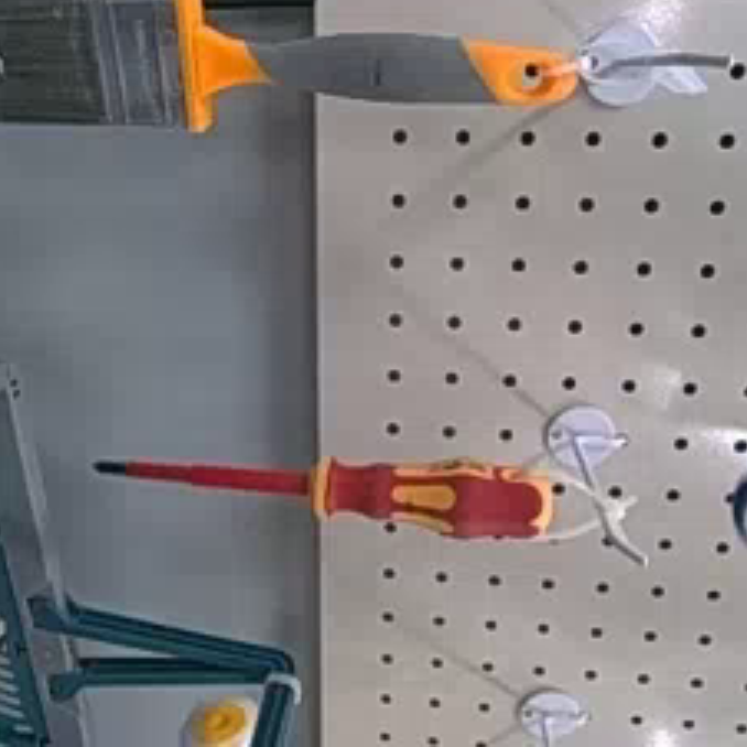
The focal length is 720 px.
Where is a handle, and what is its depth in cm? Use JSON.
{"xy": [381, 67], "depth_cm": 25.6}
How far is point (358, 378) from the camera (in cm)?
36.6
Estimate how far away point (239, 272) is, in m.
0.39
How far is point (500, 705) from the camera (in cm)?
41.8
